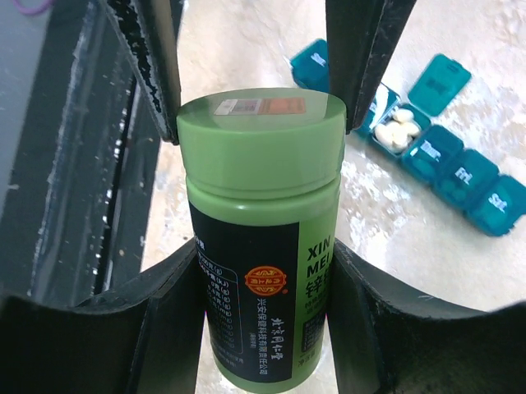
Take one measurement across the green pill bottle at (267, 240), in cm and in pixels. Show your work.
Real size ≈ 4.5 cm
Edges: (196, 240), (334, 240)
Size in the image = 334 - 196 = 138 px
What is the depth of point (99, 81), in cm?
31.9
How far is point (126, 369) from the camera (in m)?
0.063
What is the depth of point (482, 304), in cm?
23.2
